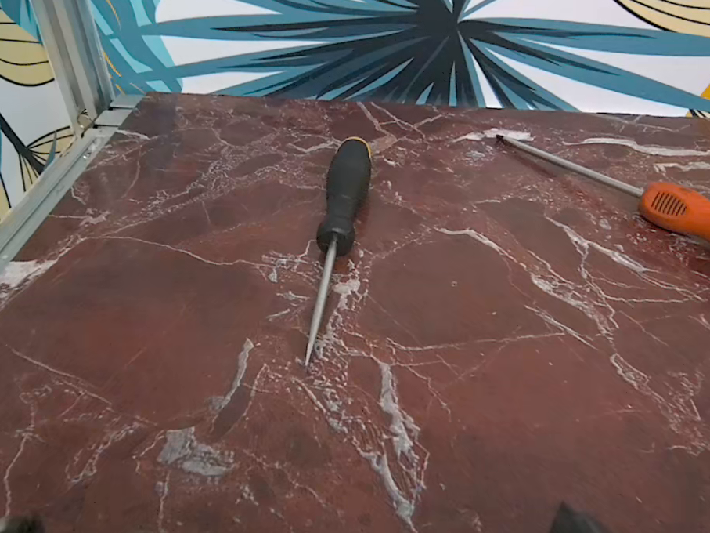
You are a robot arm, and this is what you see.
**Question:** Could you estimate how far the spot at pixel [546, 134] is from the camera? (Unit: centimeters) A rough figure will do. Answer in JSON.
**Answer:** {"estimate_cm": 39}

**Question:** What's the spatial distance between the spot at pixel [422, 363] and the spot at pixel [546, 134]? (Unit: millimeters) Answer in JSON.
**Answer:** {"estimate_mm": 220}

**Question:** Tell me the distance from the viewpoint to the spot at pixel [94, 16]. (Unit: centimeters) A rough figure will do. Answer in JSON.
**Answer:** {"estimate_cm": 42}

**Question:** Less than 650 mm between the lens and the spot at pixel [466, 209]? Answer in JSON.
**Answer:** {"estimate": true}

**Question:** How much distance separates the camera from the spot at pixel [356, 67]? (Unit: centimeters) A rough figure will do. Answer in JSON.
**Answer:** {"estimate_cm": 43}

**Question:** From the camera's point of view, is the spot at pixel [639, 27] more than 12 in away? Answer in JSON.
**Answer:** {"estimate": true}

